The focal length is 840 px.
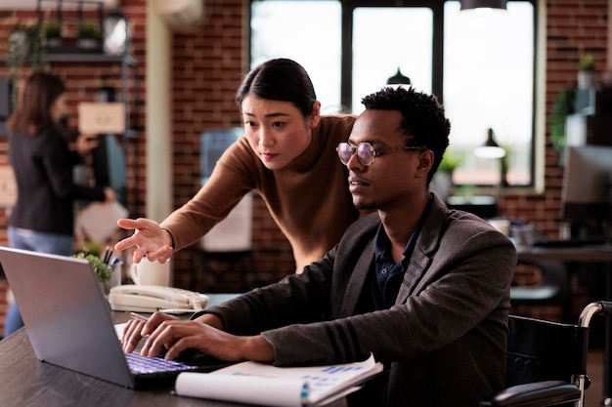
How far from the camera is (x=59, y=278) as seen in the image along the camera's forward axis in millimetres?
1345

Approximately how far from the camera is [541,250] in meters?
4.09

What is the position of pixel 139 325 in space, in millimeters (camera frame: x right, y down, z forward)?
(-308, 225, 1558)

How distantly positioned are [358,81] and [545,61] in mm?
1466

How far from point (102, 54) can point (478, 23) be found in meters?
3.13

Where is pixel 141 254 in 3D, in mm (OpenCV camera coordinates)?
(-383, 118, 1962)

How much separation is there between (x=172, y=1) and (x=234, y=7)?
106cm

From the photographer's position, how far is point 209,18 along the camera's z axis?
6598 millimetres

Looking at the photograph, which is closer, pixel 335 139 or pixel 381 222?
pixel 381 222

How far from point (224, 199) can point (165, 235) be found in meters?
0.38

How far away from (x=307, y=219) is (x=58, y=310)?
1182 mm

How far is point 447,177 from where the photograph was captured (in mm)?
6418

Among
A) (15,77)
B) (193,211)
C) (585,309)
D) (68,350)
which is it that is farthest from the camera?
(15,77)

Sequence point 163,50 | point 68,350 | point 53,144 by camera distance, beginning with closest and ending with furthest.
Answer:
point 68,350 → point 53,144 → point 163,50

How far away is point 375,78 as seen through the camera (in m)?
6.80

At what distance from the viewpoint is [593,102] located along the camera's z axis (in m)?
5.90

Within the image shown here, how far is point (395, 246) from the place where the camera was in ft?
6.09

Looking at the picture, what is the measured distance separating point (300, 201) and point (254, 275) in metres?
4.02

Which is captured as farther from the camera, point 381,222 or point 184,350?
point 381,222

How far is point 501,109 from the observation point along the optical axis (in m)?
6.78

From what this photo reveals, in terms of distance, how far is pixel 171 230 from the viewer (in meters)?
2.19

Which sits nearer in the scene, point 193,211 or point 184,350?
point 184,350

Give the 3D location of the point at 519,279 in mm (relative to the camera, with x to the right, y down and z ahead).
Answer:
(1672, 597, 6609)
